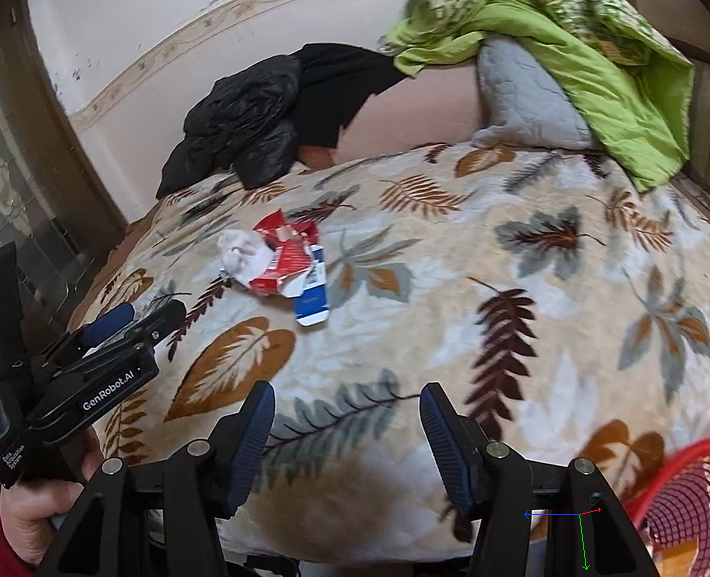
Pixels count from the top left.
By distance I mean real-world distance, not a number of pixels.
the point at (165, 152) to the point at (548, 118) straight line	1.228 m.
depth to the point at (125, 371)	0.127 m.
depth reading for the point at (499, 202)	0.385 m.
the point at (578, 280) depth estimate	0.265 m.
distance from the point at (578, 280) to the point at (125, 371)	0.385 m.
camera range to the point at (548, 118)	0.453 m.
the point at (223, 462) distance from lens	0.069 m.
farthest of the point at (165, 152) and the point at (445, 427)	The point at (165, 152).
